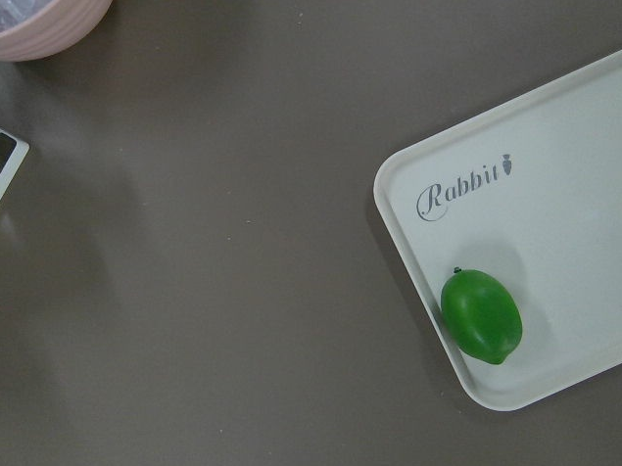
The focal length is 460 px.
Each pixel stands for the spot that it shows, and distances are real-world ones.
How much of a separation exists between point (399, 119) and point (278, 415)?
262 millimetres

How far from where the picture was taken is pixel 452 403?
0.360 meters

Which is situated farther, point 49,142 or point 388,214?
point 49,142

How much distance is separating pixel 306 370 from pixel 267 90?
0.236 m

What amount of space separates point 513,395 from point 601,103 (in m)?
0.246

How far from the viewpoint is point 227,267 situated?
37.8cm

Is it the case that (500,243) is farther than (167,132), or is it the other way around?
(167,132)

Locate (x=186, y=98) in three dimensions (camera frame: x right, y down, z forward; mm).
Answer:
(-106, -115, 391)

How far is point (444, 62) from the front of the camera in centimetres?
38.2

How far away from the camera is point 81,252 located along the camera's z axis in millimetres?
386

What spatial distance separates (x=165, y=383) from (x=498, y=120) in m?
0.348

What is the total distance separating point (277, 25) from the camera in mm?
392

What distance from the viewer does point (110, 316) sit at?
38.0 cm

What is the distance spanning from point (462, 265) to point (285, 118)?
0.190 m

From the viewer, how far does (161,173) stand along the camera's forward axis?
38.7 cm

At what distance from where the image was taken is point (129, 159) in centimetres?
39.0

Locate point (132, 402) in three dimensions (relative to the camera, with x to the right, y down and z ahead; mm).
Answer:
(-147, 140, 374)

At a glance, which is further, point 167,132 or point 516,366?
point 167,132

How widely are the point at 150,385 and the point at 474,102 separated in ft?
1.165

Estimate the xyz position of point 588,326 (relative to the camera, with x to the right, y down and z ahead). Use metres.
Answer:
(0.218, 0.074, 0.357)

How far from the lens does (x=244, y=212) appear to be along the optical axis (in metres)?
0.381
